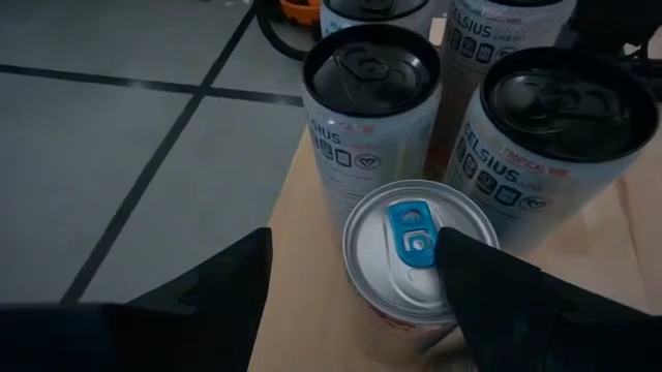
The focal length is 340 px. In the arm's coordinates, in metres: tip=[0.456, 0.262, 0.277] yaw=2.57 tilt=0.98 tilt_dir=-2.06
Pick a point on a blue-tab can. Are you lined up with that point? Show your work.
Blue-tab can: pixel (420, 243)
Where the gripper would land if lowered straight down: (364, 253)
Error right in the picture ~ 0.019 m
Error up in the picture ~ 0.002 m
Picture right, in the arm's axes = (cos(yaw), sin(yaw)) = (cos(2.57), sin(2.57)) = (-0.841, 0.541)
Picture up, in the arm's axes = (-sin(yaw), cos(yaw)) = (-0.541, -0.841)
Move = error right * picture right + error up * picture up = 0.019 * (-0.841, 0.541) + 0.002 * (-0.541, -0.841) = (-0.017, 0.009) m
Target = tip + move = (0.456, 0.262) + (-0.017, 0.009) = (0.439, 0.271) m
Length of the move = sqrt((-0.017)**2 + 0.009**2) = 0.019 m
Lined up (within 0.02 m)? 0.019 < 0.02, so yes
